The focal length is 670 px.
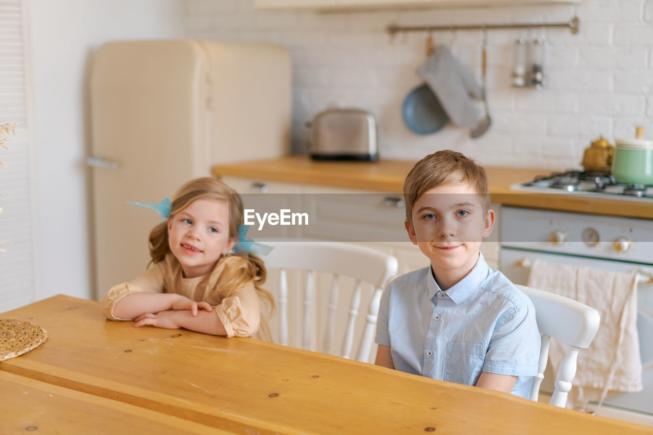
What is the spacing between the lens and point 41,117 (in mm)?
2709

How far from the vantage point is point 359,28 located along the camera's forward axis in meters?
2.96

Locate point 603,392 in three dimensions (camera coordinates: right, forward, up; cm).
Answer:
(84, 204, -53)

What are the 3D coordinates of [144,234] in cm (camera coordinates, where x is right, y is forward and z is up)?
(-76, 280, -7)

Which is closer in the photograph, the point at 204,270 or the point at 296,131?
the point at 204,270

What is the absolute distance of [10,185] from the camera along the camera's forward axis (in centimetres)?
262

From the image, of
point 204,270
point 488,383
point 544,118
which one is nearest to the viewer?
point 488,383

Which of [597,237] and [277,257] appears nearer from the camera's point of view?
[277,257]

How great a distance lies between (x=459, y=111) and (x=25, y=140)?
173 cm

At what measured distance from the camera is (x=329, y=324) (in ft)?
5.09

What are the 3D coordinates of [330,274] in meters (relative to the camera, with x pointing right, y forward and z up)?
(0.01, 2.55, -0.22)

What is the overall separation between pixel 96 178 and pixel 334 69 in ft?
3.79

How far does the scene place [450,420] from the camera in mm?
911

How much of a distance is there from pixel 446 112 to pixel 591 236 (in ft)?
3.02

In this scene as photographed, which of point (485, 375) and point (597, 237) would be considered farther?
point (597, 237)

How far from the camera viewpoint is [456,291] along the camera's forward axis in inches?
49.2

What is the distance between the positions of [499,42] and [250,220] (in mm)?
1216

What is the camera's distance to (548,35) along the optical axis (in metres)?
2.55

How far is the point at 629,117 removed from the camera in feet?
7.98

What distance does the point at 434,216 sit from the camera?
1250 millimetres

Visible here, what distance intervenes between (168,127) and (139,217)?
414mm

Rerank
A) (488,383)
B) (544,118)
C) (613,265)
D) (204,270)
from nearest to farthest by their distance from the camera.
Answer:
(488,383), (204,270), (613,265), (544,118)

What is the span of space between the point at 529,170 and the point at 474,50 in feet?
1.76
